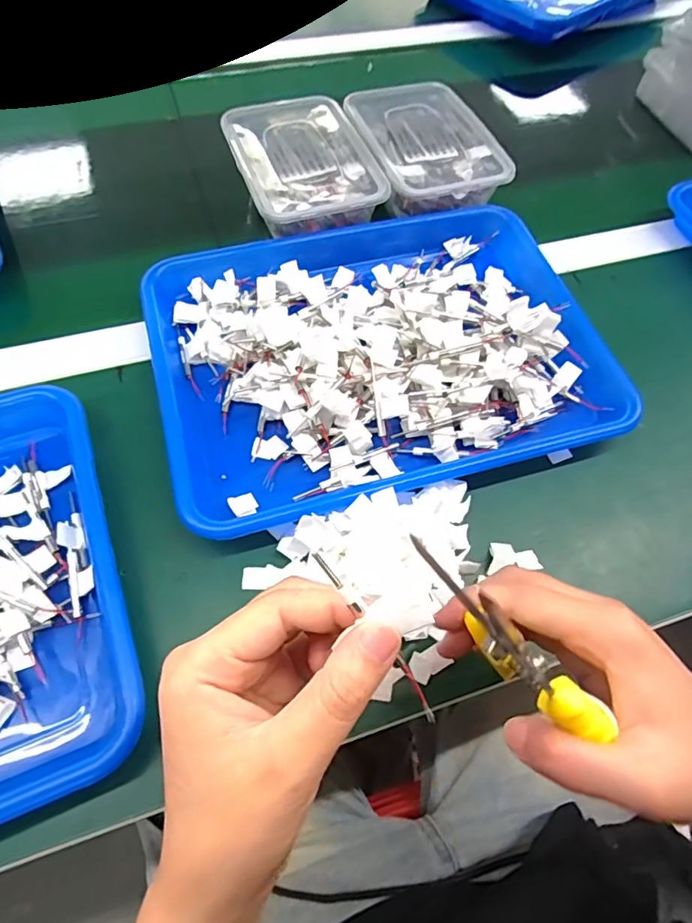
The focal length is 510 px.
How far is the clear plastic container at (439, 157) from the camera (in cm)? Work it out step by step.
Endpoints: (402, 85), (458, 208)
Actual size: about 13.1 cm
Apparent size = sqrt((458 - 402)^2 + (208 - 85)^2) = 135 px
Distance from the camera = focal length * actual size / apparent size = 510 * 13.1 / 135 = 49.5 cm
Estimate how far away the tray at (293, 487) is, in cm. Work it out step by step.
Endpoints: (172, 494), (626, 374)
Actual size: about 36.7 cm
Apparent size = sqrt((626 - 172)^2 + (494 - 374)^2) = 470 px
Distance from the camera = focal length * actual size / apparent size = 510 * 36.7 / 470 = 39.8 cm
